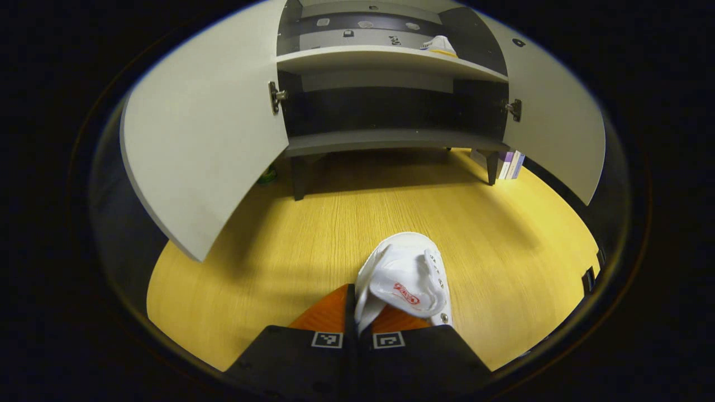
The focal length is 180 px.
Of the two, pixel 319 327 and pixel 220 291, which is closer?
pixel 319 327

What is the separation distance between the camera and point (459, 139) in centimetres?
29.1

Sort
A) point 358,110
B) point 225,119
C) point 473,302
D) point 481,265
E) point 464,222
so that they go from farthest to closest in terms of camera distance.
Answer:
point 358,110
point 464,222
point 481,265
point 473,302
point 225,119

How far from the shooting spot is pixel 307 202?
1.147 ft

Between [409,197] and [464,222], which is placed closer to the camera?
[464,222]

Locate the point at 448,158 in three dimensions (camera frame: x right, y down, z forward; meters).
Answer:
(0.289, -0.156, 0.496)

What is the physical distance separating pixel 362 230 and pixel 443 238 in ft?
0.44

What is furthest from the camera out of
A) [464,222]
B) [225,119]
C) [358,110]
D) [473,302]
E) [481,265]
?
[358,110]

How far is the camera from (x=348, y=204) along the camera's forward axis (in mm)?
340

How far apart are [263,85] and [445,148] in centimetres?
59.2

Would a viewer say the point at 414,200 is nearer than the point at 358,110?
Yes

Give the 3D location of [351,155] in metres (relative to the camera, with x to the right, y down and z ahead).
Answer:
(-0.019, -0.159, 0.521)

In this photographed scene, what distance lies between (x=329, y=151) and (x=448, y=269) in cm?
27.1

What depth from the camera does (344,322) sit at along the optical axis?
82 mm

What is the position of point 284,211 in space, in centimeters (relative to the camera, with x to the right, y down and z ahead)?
(-14.5, 2.1, 33.2)

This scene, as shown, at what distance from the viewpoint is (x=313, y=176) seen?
1.421 feet

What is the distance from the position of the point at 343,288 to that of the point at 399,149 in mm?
522

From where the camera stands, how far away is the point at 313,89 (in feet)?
1.35

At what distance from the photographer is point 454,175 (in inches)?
16.28

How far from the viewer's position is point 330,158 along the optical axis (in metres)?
0.51

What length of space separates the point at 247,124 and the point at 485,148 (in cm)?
39.7

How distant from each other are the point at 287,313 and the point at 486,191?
0.47 metres

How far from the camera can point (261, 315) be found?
0.16 meters
